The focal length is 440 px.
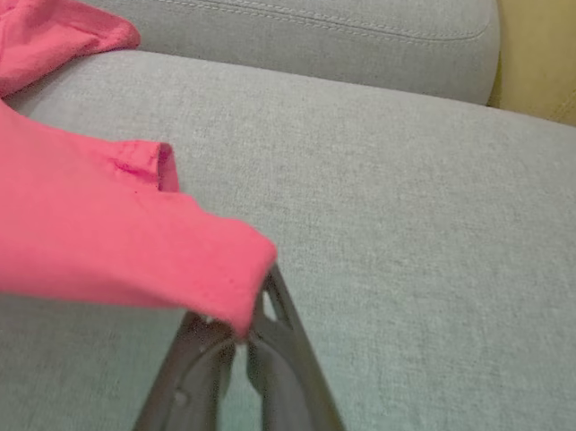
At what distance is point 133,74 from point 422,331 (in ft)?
0.691

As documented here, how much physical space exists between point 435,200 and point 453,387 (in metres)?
0.099

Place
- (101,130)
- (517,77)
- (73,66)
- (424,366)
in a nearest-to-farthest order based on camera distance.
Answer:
(424,366), (101,130), (73,66), (517,77)

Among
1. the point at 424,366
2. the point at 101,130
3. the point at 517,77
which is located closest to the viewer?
the point at 424,366

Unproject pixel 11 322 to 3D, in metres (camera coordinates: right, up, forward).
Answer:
(-0.107, -0.041, 0.158)

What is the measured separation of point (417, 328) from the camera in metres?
0.198

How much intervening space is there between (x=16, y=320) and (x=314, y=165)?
0.160m

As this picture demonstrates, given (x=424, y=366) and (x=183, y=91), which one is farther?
(x=183, y=91)

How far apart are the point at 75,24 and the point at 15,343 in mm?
208

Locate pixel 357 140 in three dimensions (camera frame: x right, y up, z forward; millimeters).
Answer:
(39, 43, 262)

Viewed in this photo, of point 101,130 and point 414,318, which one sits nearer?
point 414,318

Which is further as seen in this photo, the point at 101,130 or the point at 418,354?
the point at 101,130

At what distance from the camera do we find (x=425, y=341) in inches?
7.68

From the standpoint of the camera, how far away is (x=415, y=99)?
0.303 meters

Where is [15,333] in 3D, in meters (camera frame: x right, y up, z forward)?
(-0.104, -0.045, 0.156)

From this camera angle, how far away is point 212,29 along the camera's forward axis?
1.250ft

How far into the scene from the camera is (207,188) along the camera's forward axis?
0.708 feet

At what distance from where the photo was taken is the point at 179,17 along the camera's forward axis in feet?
1.234

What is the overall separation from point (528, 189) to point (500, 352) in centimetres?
11.1

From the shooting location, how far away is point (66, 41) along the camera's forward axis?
0.253m

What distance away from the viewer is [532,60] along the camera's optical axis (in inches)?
16.81

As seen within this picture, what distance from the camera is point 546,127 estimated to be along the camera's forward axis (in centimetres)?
31.4

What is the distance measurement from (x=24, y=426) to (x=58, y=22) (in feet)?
0.767
